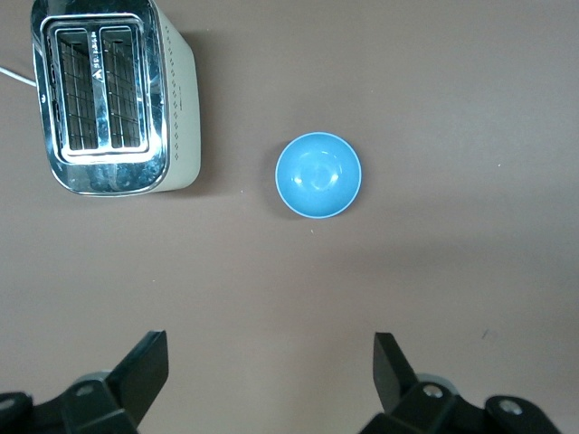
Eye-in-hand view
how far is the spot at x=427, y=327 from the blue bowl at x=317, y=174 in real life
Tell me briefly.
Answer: Looks like 34.8 cm.
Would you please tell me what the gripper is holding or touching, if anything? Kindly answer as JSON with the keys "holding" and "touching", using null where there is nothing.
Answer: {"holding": null, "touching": null}
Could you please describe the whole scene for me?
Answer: The view looks down on a plain, greyish-beige surface with a two-slot toaster at the upper left, which has a shiny metallic top and a pale body. A small, round blue bowl sits to the right of the toaster. Two dark gripper fingers reach in from the bottom corners, with open space between them.
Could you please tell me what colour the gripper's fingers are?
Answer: Black
